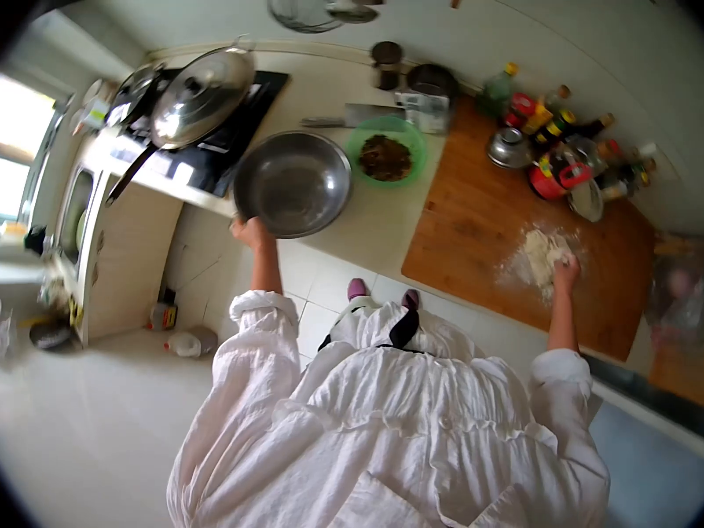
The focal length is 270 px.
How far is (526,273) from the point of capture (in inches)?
23.98

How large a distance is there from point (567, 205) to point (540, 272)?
24.2 centimetres

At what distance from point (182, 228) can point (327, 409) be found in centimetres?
172.3

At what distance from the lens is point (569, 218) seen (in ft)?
1.976

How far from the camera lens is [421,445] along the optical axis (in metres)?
0.166

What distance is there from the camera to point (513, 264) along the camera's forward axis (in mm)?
611

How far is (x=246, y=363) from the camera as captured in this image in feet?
1.026

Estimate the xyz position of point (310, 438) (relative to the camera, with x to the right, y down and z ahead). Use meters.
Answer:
(-0.033, 0.134, 0.175)

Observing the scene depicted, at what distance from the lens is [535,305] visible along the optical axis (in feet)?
1.994

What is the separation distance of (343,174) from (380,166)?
0.098 m

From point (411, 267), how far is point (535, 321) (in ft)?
1.291

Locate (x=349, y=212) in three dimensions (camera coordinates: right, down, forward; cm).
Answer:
(-0.7, -13.1, 68.2)

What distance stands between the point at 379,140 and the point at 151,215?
94.7cm

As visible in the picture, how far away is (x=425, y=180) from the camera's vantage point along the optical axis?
640 millimetres

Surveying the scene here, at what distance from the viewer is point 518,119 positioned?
54.9cm

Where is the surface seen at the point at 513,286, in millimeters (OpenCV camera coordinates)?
(420, 56, 612)

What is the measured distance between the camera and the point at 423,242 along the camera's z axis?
637 millimetres
